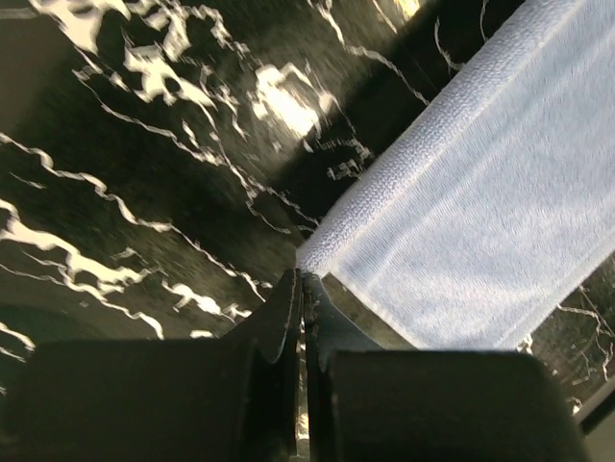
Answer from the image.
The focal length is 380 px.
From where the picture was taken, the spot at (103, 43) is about 16 cm away.
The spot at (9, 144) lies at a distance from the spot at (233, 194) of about 10 cm.
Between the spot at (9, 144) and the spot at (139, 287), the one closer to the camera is the spot at (9, 144).
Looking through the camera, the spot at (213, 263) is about 21 cm away.
